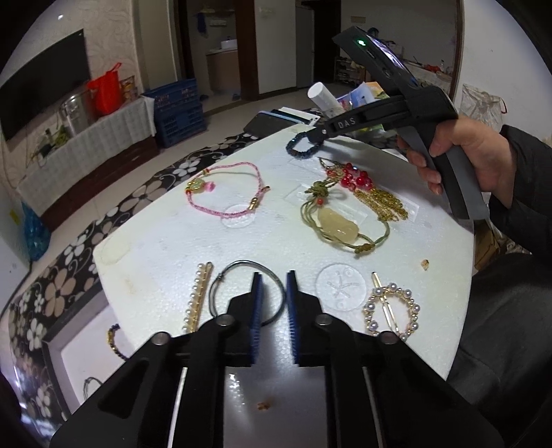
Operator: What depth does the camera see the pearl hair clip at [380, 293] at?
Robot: 4.6 inches
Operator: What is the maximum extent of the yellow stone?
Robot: 1.4 inches
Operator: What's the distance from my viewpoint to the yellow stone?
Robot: 6.1 inches
